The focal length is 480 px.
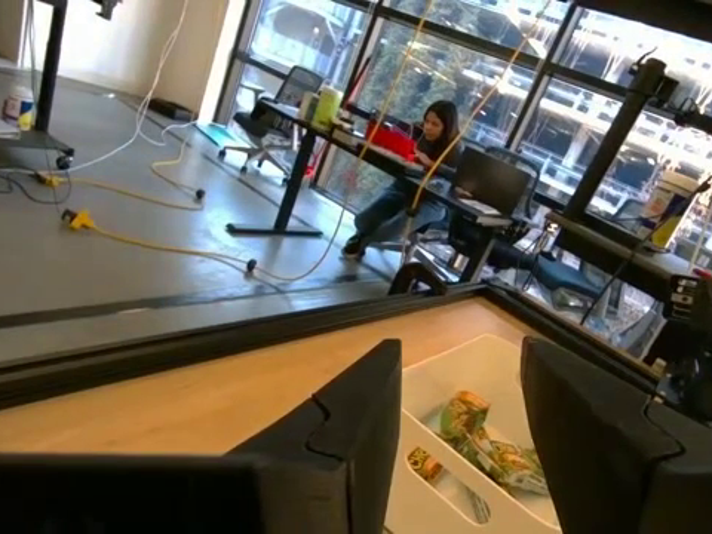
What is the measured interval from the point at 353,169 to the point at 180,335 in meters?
3.35

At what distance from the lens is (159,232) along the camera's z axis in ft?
8.15

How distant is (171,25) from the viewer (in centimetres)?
402.8

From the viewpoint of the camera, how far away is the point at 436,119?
2704 millimetres

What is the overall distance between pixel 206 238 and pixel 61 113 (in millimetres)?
1687

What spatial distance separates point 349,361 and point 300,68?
3.54 meters

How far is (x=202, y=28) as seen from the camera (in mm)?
3967

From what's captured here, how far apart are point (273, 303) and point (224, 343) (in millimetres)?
1886

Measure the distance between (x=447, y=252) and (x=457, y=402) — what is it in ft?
9.14

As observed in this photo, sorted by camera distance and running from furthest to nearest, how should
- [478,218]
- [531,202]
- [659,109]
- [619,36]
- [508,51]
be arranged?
[508,51]
[619,36]
[531,202]
[478,218]
[659,109]

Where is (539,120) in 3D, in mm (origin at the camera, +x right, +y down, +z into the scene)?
(1254, -1000, 3173)

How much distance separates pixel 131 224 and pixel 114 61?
2.17 m

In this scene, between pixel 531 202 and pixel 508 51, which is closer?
pixel 531 202

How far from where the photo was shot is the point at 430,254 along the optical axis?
3.18 metres

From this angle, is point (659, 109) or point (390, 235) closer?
point (659, 109)

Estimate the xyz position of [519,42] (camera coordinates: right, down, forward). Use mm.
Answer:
(1123, -1539, 3184)

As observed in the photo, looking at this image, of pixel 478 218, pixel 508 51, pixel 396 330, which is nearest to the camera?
pixel 396 330

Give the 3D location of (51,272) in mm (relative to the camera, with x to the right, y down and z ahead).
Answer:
(-1108, 20, 1870)

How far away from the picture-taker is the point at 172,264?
2248 millimetres

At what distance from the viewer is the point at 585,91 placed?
3.00m

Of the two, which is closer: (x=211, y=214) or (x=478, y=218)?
(x=478, y=218)

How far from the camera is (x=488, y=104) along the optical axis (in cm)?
334.4

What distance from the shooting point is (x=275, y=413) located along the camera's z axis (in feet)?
1.18
